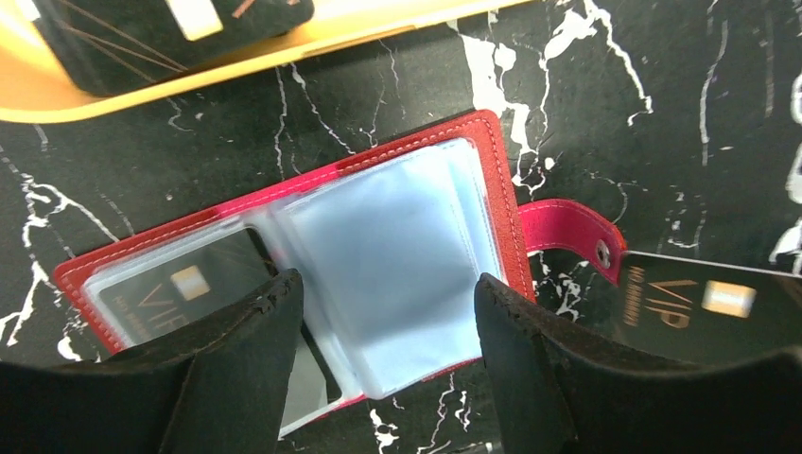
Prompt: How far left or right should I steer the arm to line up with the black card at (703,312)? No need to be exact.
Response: right 90mm

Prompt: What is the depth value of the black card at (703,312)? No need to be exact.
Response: 114mm

